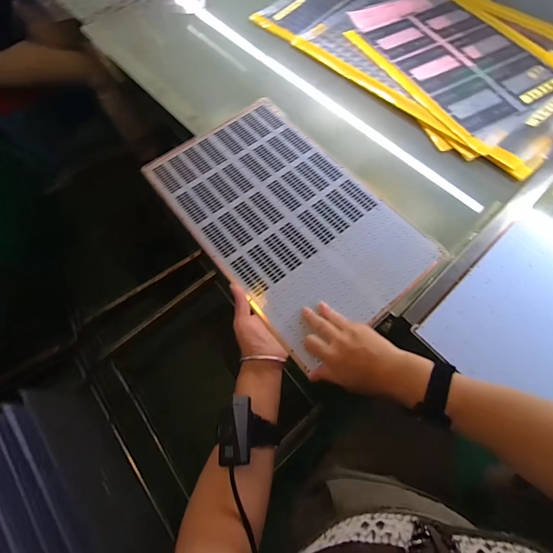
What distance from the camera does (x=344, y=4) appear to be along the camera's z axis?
810 millimetres

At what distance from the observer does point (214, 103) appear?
76.7 cm

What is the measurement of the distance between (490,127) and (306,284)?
1.651 feet

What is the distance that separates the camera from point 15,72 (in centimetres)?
114.6

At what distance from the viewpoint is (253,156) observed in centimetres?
65.9

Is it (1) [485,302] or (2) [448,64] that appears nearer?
(1) [485,302]

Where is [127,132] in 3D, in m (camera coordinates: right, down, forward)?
(-0.608, -0.591, 1.388)

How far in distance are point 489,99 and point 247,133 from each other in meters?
0.51

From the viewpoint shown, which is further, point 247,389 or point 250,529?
point 247,389

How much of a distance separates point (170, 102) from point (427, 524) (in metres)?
0.80

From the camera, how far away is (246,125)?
27.17 inches

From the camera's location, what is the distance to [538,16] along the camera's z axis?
2.562 feet

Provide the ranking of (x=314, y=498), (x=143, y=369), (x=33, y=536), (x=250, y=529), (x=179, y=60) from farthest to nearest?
(x=143, y=369) → (x=179, y=60) → (x=33, y=536) → (x=314, y=498) → (x=250, y=529)

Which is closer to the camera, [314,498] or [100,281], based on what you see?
[314,498]

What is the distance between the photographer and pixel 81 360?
1086mm

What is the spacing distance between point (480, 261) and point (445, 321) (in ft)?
0.40

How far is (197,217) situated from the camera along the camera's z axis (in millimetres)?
612

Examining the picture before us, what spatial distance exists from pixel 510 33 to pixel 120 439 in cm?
142.0

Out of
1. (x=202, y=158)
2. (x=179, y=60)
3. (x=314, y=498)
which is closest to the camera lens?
(x=314, y=498)

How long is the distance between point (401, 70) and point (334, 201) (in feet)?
1.23

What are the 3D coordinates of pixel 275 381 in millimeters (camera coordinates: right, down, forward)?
(0, 138, 482)

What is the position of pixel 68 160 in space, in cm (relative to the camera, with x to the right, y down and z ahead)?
(-77.9, -44.3, 130.3)

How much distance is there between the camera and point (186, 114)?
705 millimetres
